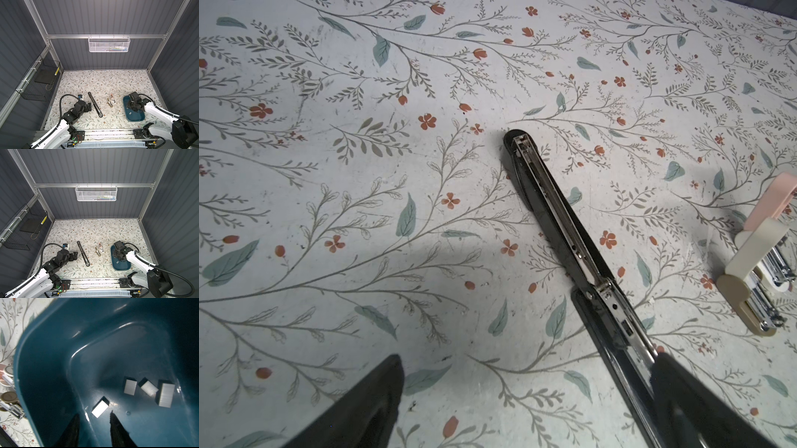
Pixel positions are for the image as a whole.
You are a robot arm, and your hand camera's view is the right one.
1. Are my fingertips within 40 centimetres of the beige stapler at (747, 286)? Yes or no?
yes
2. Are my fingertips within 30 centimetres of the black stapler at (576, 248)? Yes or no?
yes
